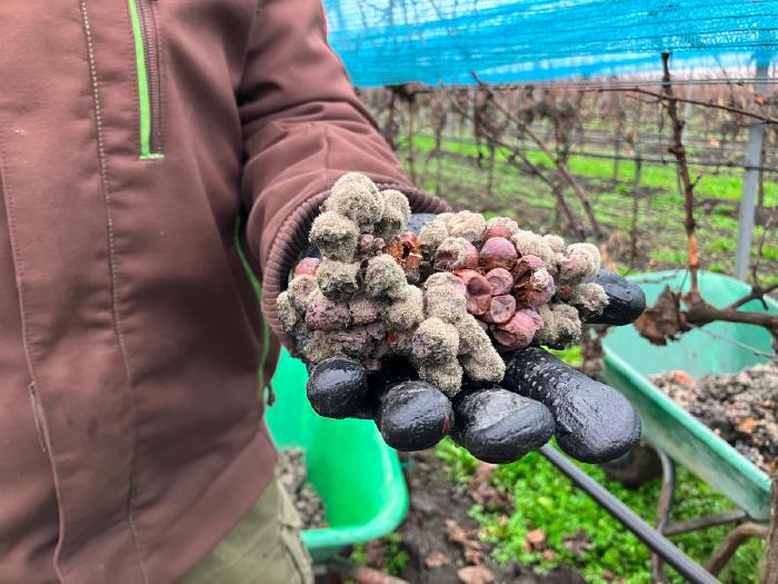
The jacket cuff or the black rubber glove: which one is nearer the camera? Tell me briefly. Looks like the black rubber glove.
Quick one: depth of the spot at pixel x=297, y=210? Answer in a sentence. I'd estimate 353 mm.
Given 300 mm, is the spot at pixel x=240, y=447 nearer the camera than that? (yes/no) No.
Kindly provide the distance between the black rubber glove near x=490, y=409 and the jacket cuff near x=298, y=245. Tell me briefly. About 111 mm, straight-line.
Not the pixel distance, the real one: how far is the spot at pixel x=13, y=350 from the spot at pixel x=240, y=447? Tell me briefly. Estimated: 127 mm.
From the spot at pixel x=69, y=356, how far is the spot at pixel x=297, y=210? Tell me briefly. Close to 114 mm.
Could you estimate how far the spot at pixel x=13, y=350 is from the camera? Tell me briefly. Looks like 360 mm.
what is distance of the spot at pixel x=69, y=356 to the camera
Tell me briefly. Estimated at 362 mm.
